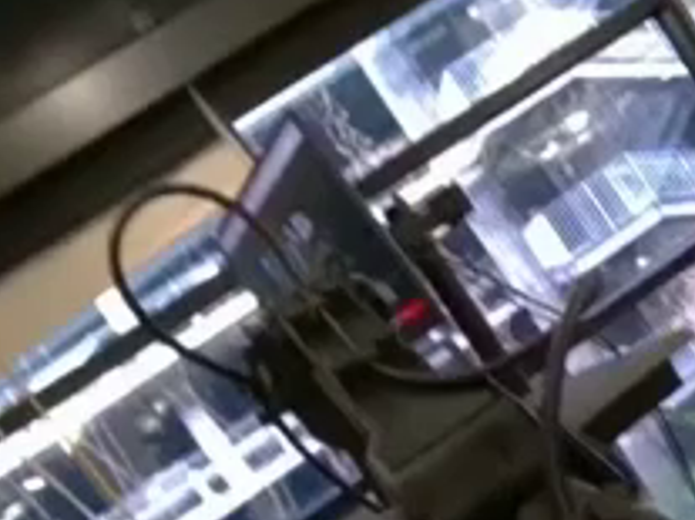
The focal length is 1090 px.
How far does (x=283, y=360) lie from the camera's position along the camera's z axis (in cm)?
57.7

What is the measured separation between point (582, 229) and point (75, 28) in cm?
160.4

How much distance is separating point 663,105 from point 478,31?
0.629 meters

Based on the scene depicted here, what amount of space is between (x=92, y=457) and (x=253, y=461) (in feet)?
1.587

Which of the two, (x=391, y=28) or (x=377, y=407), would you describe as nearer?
(x=377, y=407)

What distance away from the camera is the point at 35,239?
3.566 metres

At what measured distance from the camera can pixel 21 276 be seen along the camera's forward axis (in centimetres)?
357.4

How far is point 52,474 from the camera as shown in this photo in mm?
3523

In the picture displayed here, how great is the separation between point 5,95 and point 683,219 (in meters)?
2.052

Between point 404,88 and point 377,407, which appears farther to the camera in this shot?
point 404,88

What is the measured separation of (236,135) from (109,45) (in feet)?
1.409

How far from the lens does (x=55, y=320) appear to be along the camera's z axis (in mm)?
3569

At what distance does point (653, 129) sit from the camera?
11.310ft

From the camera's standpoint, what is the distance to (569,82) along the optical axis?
3.477 m

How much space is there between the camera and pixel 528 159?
3.465m

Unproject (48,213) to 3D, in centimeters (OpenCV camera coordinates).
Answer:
(-86.9, -12.6, 355.3)

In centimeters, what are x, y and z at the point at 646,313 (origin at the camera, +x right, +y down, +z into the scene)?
(94.6, 16.4, 336.0)

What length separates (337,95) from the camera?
3.522 metres

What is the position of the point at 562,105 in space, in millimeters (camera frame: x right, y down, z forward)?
(688, -489, 3473)

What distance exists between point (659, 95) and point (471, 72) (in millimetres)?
604
